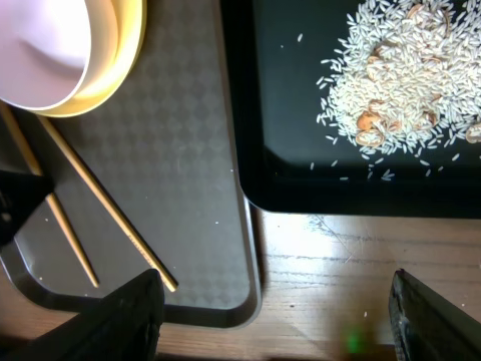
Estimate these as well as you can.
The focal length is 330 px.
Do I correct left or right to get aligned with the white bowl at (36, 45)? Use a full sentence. The side of the gripper that the white bowl at (36, 45) is on is the left.
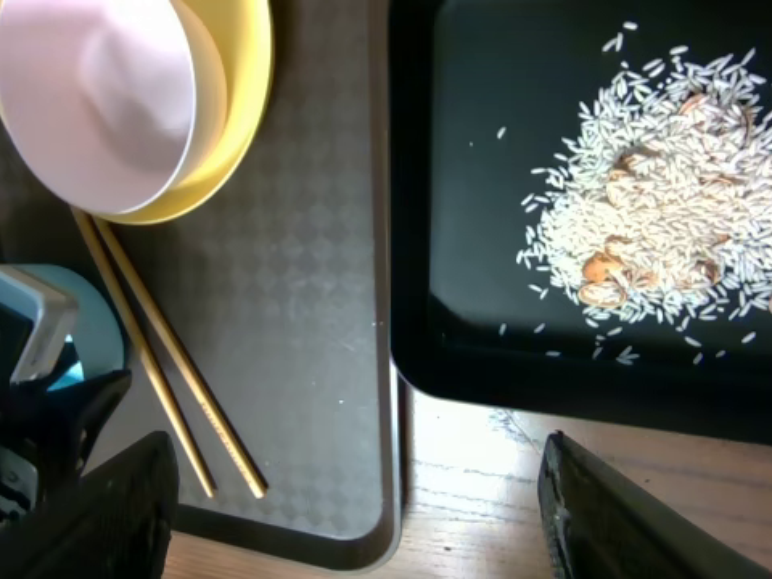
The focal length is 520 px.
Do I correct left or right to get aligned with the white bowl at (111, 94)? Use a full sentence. The side of the gripper that the white bowl at (111, 94) is on is the left.
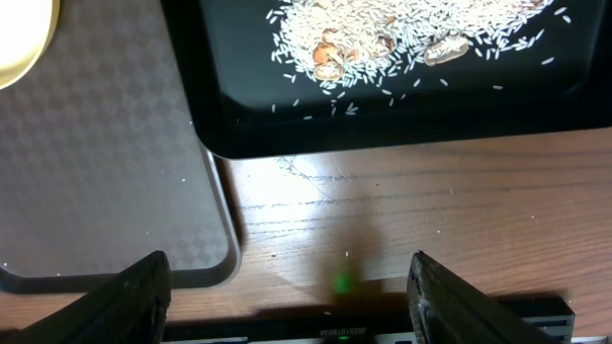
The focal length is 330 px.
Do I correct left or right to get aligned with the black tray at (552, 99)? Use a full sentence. The side of the gripper that the black tray at (552, 99) is on is the right.
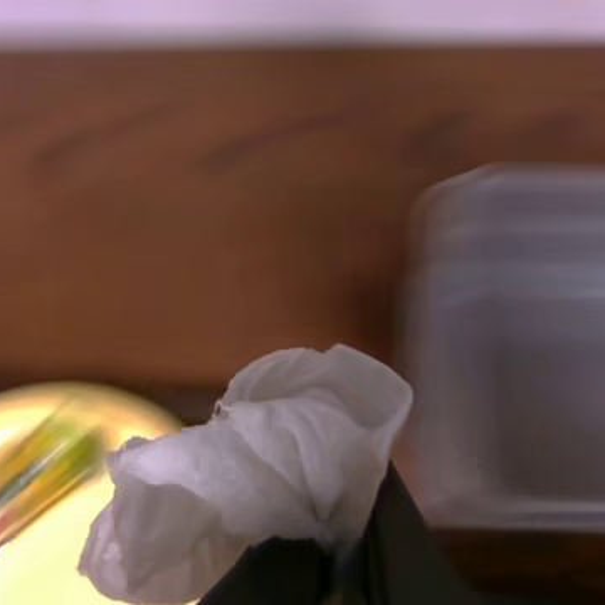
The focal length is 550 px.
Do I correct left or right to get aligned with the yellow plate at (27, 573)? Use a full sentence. The side of the gripper that the yellow plate at (27, 573) is on is the left.
